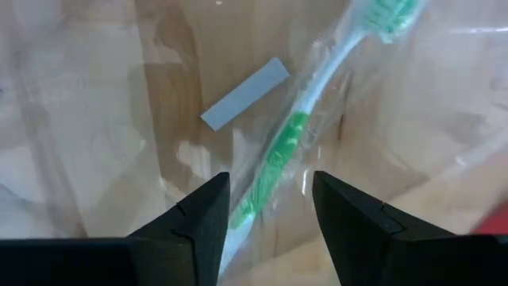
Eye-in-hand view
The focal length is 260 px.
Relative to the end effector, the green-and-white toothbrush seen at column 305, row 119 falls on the right.
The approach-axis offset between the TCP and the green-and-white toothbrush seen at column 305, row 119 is one centimetre.
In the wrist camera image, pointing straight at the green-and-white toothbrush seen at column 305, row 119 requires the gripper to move up.
